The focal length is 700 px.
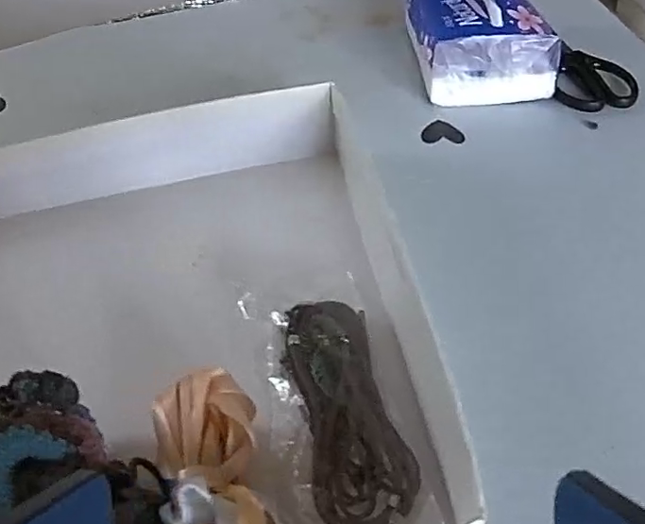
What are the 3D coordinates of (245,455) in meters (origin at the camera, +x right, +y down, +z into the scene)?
(-0.030, 0.075, 0.266)

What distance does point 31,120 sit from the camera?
48.9cm

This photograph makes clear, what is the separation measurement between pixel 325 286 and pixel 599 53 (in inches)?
11.96

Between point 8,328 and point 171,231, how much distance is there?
0.11 meters

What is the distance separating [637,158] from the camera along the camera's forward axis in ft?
1.35

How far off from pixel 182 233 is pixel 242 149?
64 mm

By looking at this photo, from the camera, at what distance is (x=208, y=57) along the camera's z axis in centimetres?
52.3

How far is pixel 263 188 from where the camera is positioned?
407mm

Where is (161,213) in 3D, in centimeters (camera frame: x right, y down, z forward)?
(-9.3, -2.8, 40.0)

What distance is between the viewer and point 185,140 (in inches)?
15.85

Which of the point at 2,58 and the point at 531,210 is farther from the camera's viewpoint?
the point at 2,58

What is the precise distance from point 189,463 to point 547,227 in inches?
9.05

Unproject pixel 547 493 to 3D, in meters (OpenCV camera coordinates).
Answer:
(0.093, 0.095, 0.270)

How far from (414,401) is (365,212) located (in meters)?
0.10

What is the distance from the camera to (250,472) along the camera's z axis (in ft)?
0.92

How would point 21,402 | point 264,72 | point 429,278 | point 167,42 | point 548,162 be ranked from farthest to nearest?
point 167,42, point 264,72, point 548,162, point 429,278, point 21,402

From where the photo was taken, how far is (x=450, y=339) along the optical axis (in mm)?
328

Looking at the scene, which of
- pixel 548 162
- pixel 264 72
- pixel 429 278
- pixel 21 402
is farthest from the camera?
pixel 264 72

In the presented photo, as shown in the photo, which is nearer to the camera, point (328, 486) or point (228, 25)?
point (328, 486)

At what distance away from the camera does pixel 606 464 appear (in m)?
0.28

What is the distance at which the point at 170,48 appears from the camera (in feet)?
1.76

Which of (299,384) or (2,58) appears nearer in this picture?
(299,384)
